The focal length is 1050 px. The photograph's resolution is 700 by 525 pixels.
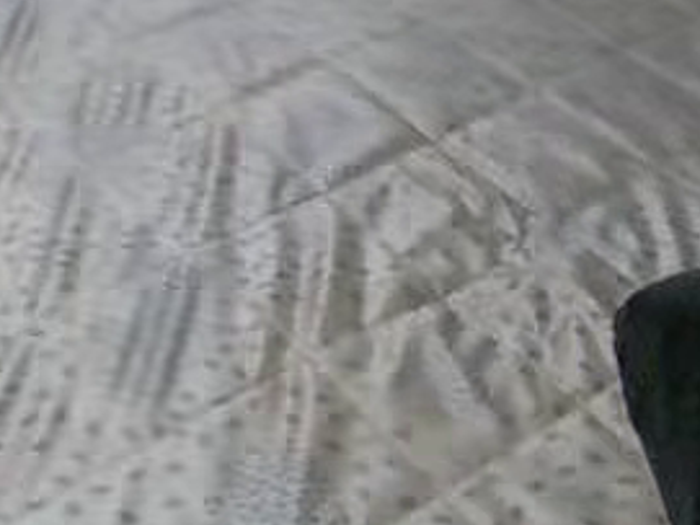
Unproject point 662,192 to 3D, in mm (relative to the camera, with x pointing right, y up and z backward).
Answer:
(186, 42, -666)

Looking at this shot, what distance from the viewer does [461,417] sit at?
0.52 m

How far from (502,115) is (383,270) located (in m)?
0.17

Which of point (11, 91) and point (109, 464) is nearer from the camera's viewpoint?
point (109, 464)

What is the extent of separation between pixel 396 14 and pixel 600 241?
0.24m

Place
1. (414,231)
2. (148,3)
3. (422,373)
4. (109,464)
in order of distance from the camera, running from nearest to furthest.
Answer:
1. (109,464)
2. (422,373)
3. (414,231)
4. (148,3)

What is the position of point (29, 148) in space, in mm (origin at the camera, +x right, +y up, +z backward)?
(-192, 68, -612)

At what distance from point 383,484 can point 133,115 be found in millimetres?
292

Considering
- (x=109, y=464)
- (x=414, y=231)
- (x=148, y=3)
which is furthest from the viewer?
(x=148, y=3)

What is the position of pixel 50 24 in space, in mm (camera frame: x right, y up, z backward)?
(-207, 164, -704)

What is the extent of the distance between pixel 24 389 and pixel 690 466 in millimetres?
437

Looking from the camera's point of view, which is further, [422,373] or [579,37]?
[579,37]

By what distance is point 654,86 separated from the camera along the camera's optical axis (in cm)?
74.8

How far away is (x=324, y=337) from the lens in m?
0.54

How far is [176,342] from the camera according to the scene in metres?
0.53

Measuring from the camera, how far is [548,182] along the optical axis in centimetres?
65.8

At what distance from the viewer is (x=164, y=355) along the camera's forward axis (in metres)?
0.52

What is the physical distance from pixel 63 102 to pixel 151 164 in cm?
8.2

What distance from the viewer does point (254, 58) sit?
0.71 m

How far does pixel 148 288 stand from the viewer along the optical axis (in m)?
0.55

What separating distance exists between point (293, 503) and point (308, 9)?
1.336 feet

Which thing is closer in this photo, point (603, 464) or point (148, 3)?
point (603, 464)

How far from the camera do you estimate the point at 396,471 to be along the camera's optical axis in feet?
1.62
